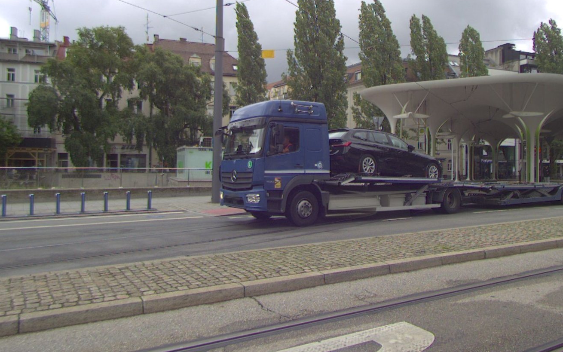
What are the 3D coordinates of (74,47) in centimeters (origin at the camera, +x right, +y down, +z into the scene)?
(-2282, -1363, 4623)

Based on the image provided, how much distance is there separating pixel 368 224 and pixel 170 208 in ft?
22.9

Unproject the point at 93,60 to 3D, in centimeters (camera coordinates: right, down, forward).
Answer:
(-2193, -1298, 4890)

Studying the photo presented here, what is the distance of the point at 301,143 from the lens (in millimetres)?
10944

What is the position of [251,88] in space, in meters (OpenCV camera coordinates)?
(-4.01, -11.12, 55.40)

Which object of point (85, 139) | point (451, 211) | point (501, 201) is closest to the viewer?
point (451, 211)

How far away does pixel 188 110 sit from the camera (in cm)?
4836

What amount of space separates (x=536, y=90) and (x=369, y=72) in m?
35.9

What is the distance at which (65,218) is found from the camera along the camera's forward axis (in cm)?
1136

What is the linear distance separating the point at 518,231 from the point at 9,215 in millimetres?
12977

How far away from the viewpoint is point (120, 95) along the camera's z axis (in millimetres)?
60764

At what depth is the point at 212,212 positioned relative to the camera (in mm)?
12708

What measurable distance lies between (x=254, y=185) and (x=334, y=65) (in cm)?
4880

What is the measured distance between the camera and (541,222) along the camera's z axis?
9.31 metres

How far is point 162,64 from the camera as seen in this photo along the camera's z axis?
47.3 meters

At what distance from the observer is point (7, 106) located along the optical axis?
56736mm

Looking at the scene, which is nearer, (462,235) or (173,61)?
(462,235)

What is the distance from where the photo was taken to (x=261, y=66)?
5788cm

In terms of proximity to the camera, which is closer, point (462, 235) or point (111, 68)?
point (462, 235)

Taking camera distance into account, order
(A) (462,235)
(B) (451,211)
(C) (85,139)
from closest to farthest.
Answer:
(A) (462,235)
(B) (451,211)
(C) (85,139)

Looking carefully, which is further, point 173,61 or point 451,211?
point 173,61

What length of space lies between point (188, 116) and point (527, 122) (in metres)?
33.8

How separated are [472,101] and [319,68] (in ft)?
102
